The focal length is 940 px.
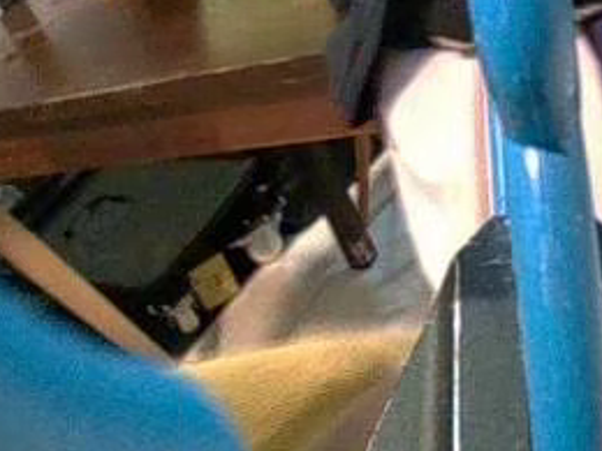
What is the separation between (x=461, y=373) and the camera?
0.259 ft

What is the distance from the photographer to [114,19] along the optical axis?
0.908 meters

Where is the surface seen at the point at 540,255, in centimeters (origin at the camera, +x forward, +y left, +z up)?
(6.3, -1.6, -0.2)

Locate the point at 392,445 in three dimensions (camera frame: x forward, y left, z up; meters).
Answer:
(0.078, -0.007, -0.017)

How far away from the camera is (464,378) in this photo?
3.09 inches

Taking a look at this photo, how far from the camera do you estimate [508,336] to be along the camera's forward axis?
0.080 metres

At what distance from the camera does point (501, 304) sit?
8.3 centimetres

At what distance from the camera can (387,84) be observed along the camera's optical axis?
20.60 inches

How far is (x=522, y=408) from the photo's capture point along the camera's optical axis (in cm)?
7.4

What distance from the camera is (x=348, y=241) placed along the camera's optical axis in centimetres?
139.8

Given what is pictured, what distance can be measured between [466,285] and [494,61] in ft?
0.099

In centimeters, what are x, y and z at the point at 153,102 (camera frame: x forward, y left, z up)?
(71.5, 10.5, 9.1)

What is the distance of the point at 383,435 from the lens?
79 millimetres
